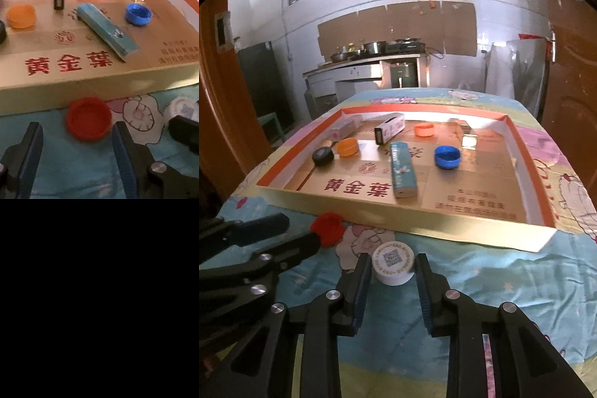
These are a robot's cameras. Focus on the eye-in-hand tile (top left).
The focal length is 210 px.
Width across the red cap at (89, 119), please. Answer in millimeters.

33 mm

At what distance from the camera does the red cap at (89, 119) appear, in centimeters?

14 cm

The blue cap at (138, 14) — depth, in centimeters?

23 cm

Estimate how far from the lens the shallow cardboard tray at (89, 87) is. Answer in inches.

6 in

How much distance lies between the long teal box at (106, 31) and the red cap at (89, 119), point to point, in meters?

0.09 m

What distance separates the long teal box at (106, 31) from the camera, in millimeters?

195 mm

